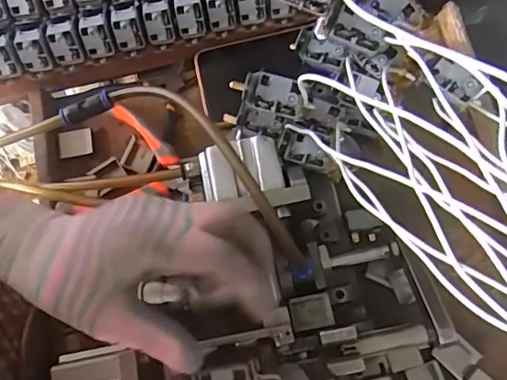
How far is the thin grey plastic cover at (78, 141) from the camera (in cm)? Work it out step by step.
Opposite edges: (58, 146), (93, 141)
Physical span ≈ 3.2 cm
Span in pixels = √((93 - 58)² + (146 - 141)²) = 35 px
Focal length ≈ 510 px
Depth = focal length × physical span / span in pixels = 510 × 3.2 / 35 = 46.6 cm
